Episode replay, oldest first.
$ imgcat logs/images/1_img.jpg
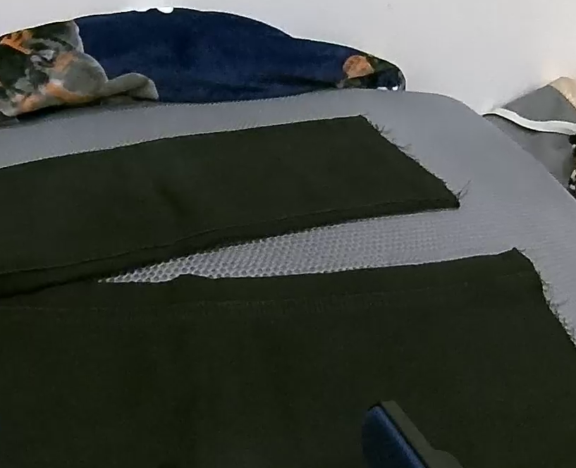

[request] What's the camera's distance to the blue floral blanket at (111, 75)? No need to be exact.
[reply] 495 mm
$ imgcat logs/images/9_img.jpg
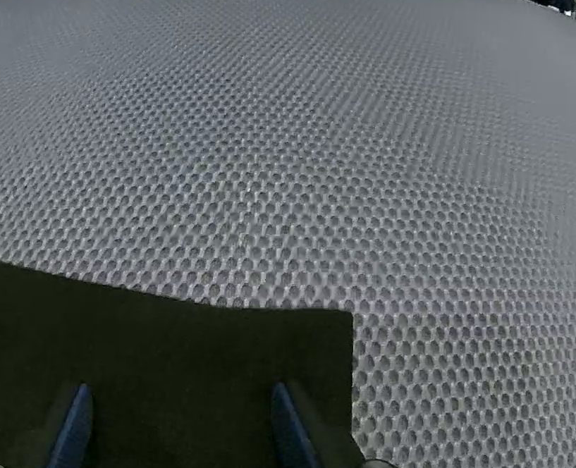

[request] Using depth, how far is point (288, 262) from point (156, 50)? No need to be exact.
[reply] 168 mm
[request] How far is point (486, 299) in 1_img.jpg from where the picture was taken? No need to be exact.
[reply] 309 mm
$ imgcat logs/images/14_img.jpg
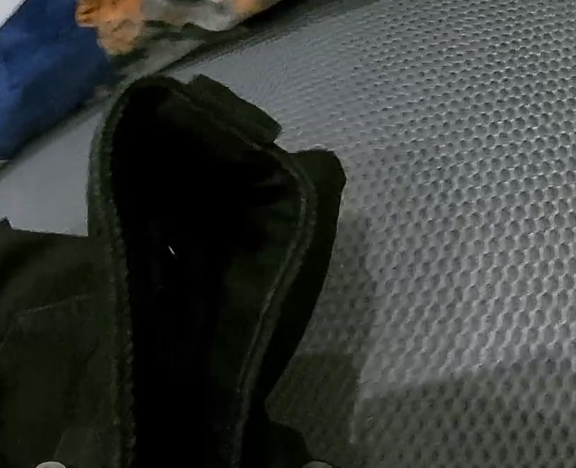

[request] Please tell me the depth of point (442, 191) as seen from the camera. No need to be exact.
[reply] 136 mm
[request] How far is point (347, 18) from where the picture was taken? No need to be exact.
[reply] 210 mm
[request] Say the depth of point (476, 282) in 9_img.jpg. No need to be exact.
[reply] 166 mm
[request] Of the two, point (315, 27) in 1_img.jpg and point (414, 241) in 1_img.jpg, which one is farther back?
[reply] point (315, 27) in 1_img.jpg
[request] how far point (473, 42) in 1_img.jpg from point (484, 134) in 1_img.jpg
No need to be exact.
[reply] 271 mm
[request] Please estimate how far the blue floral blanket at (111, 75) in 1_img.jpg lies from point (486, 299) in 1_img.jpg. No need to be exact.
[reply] 485 mm
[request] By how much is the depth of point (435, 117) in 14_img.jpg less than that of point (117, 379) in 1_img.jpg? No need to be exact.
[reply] 69 mm
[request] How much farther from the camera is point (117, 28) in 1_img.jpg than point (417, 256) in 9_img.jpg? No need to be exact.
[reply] 327 mm
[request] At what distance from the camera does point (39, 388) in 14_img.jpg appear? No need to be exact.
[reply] 177 mm
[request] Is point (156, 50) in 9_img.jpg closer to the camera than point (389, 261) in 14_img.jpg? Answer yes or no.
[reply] no
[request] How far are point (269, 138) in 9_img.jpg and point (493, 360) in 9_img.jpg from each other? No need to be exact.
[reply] 137 mm
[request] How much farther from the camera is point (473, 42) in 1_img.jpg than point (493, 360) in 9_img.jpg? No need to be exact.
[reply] 572 mm
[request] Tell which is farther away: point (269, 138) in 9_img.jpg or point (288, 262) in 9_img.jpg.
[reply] point (269, 138) in 9_img.jpg
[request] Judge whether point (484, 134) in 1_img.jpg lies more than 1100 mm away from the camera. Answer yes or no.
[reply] no
